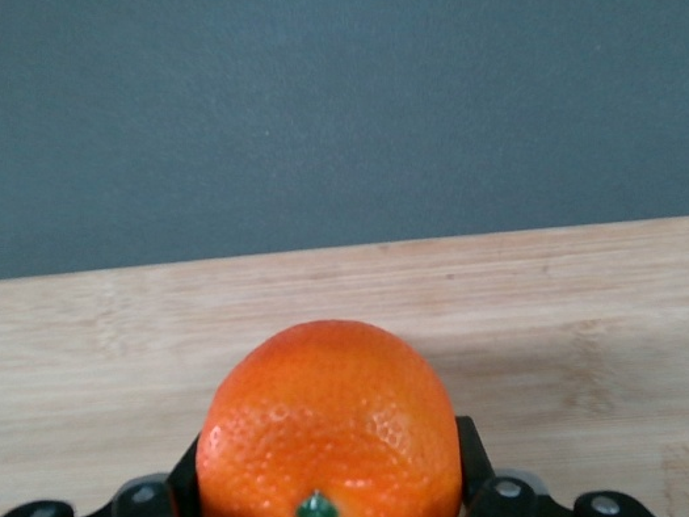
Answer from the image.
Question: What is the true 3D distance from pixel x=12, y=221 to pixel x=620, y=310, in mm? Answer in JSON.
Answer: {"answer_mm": 246}

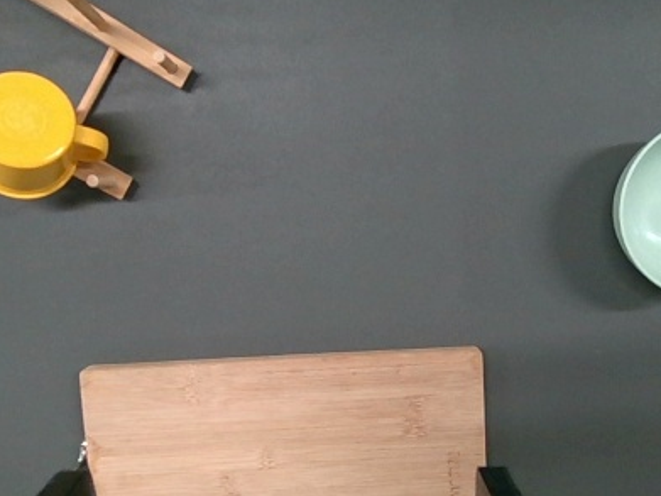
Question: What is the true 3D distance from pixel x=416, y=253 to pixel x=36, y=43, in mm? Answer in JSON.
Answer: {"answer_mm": 350}

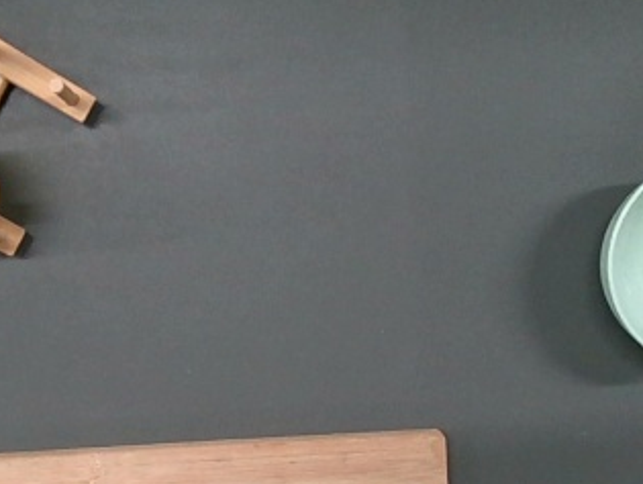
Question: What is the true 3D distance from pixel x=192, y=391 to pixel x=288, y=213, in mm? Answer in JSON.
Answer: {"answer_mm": 138}

